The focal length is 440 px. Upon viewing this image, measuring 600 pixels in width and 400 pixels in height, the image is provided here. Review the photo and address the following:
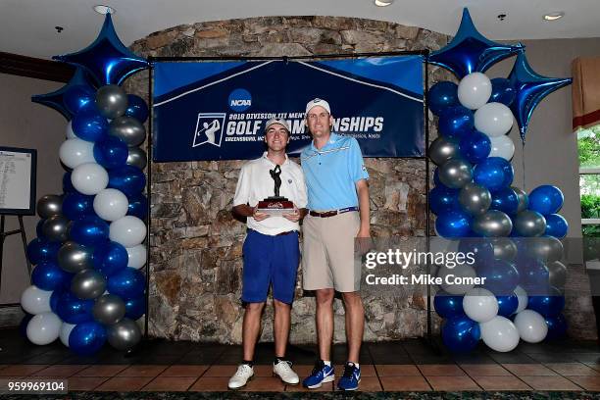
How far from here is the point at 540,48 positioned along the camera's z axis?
467 cm

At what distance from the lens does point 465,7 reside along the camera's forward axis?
391 cm

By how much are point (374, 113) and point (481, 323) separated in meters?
1.95

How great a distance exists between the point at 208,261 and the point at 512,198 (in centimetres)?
263

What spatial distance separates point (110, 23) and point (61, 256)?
81.2 inches

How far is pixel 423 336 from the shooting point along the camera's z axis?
388cm

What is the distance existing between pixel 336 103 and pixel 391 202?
3.33 ft

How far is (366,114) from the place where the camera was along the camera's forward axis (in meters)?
3.95

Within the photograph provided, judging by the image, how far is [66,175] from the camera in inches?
155

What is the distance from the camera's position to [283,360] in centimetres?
275

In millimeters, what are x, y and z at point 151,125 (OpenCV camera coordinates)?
(-1378, -687, 4113)

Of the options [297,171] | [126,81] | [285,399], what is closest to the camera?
[285,399]

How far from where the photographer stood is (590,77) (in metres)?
4.54

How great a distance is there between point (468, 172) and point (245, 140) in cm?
190

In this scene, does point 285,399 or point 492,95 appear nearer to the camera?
point 285,399

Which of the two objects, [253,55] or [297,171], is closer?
[297,171]

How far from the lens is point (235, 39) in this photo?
4.16m

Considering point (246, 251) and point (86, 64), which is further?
point (86, 64)

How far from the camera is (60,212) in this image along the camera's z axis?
156 inches

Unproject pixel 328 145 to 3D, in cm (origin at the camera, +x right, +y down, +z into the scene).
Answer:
(18, -34, 278)

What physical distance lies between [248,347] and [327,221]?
0.92 m

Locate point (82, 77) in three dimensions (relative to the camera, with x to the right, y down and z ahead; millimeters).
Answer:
(-2051, -1153, 4188)

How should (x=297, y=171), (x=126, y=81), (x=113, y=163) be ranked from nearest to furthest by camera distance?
1. (x=297, y=171)
2. (x=113, y=163)
3. (x=126, y=81)
